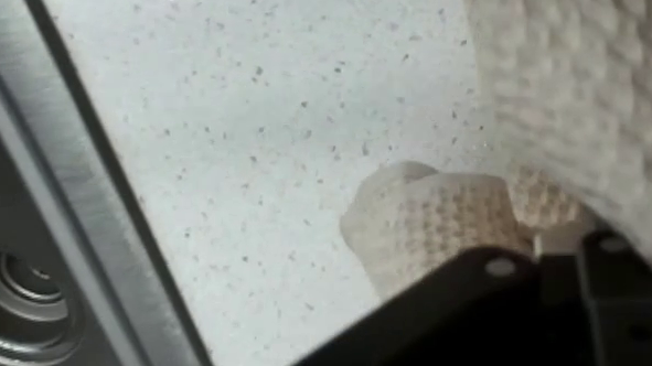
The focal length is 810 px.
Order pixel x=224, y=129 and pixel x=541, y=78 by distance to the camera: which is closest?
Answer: pixel x=541, y=78
